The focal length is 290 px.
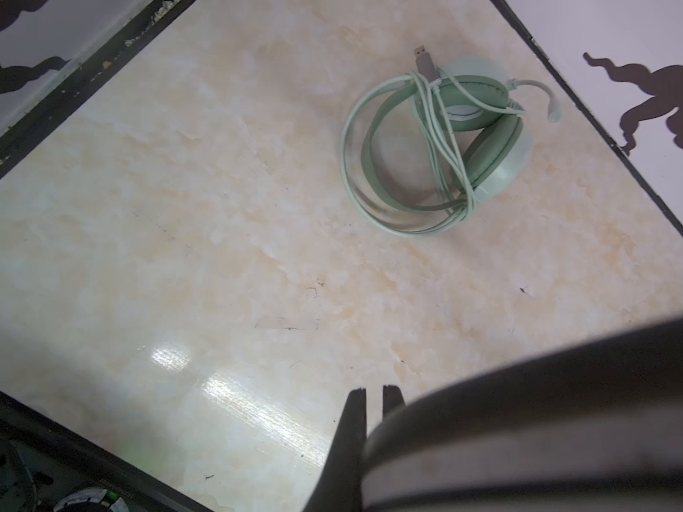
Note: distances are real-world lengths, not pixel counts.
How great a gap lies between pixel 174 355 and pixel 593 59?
2.242ft

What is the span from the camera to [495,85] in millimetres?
280

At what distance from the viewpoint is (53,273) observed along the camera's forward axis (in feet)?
0.994

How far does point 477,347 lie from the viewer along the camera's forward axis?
0.384 meters

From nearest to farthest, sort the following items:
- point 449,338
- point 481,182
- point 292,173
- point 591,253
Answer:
point 481,182 < point 292,173 < point 449,338 < point 591,253

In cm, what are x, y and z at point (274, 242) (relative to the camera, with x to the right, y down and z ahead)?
(-7.5, -1.6, 33.8)

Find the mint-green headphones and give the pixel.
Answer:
(468, 133)

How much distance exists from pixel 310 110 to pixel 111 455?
0.393 m

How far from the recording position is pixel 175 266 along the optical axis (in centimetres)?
32.1

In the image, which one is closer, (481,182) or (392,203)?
(481,182)

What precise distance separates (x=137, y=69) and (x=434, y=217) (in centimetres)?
36.7

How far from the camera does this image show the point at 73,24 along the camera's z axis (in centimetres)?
32.2

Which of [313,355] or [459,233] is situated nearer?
[313,355]

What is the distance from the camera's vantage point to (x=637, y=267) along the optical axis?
442mm

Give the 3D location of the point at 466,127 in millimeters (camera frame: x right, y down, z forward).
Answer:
(164, -157, 352)

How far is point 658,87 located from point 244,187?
0.605 metres

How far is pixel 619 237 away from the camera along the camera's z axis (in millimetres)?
435

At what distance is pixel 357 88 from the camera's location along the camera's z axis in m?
0.355
